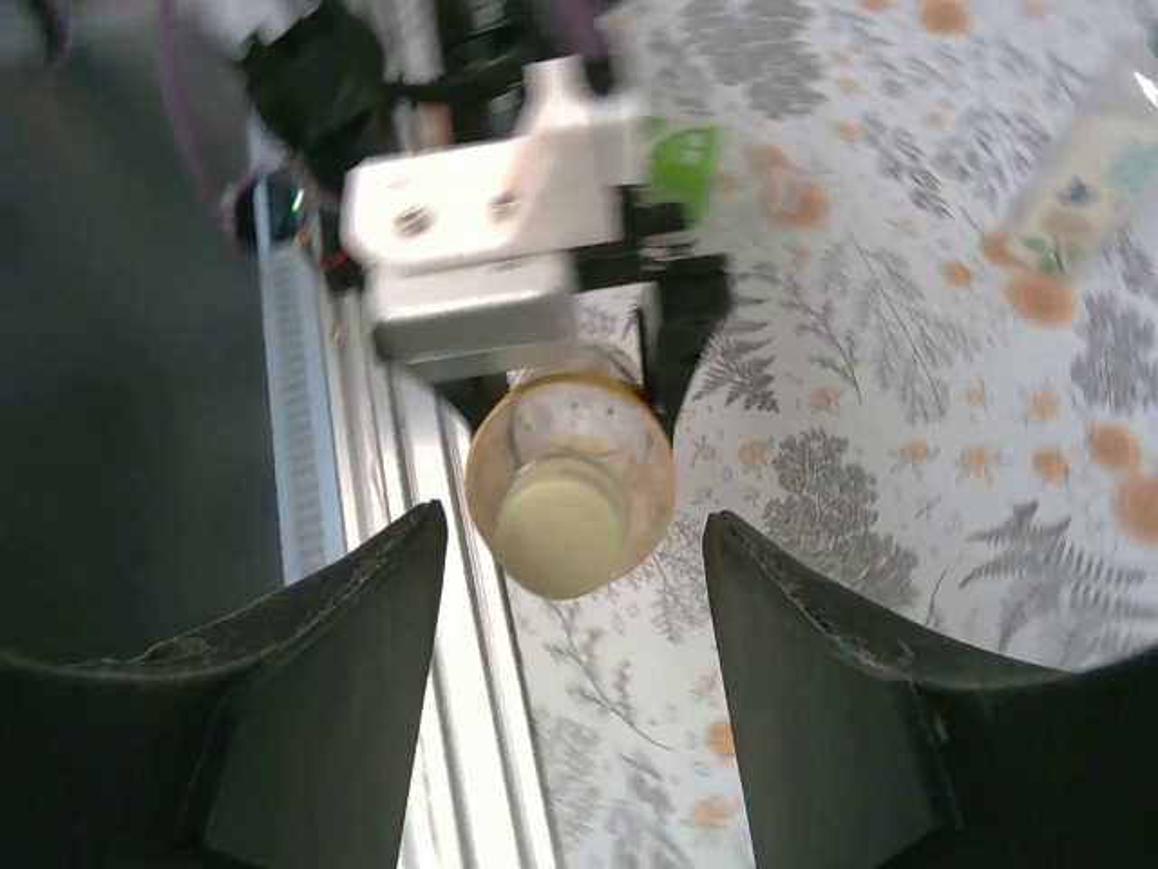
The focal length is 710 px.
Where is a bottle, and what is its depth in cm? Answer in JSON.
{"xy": [569, 462], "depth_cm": 16.8}
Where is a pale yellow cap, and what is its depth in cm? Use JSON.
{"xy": [561, 533], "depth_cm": 16.1}
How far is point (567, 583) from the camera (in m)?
0.164
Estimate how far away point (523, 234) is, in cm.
13.8
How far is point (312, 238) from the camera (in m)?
0.525
